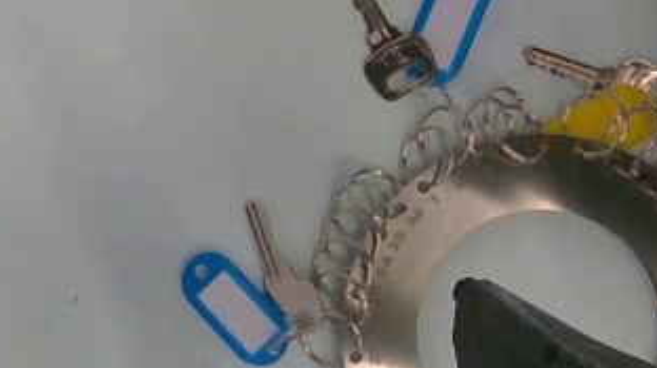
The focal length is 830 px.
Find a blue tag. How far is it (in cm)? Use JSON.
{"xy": [234, 305], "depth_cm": 30.5}
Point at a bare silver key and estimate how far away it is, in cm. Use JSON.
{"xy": [300, 299], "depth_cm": 30.2}
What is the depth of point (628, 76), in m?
0.292
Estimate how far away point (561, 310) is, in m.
0.291
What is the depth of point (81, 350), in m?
0.313
